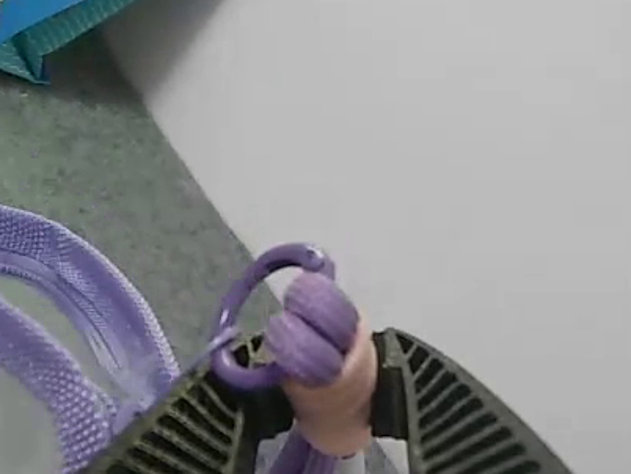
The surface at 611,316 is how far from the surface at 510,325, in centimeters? 7.0 centimeters.
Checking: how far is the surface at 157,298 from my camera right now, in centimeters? 51.9 centimeters.
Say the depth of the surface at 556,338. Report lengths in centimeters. 47.8 centimeters.
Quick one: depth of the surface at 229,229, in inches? 24.5 inches.
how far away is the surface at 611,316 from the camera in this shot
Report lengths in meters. 0.456 meters.
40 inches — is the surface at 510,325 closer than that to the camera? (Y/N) Y.
